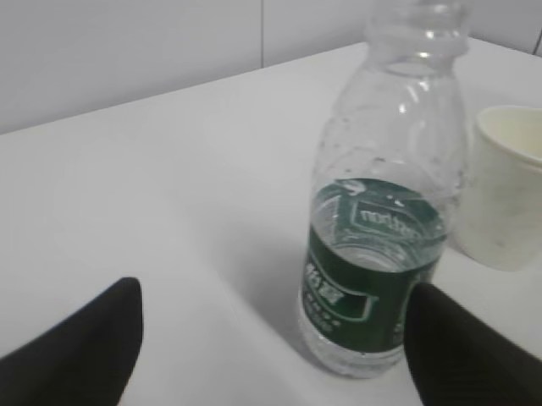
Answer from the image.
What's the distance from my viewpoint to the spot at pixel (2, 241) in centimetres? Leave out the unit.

26.2

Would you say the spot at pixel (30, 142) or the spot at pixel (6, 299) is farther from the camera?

spot at pixel (30, 142)

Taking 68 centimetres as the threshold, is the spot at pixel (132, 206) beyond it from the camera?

No.

